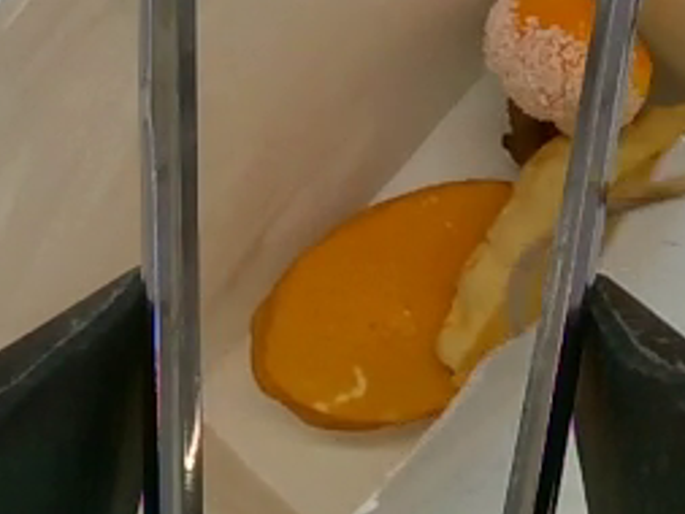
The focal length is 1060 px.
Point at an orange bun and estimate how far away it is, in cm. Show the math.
Location: (342, 336)
Edge pixels: (333, 427), (398, 198)
Apparent size = sqrt((398 - 333)^2 + (427 - 198)^2) = 238 px
Real size ≈ 10.8 cm
Depth = focal length * real size / apparent size = 1060 * 10.8 / 238 = 48.1 cm
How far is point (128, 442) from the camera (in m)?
0.13
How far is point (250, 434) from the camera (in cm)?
51.0
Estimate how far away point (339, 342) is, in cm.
48.3
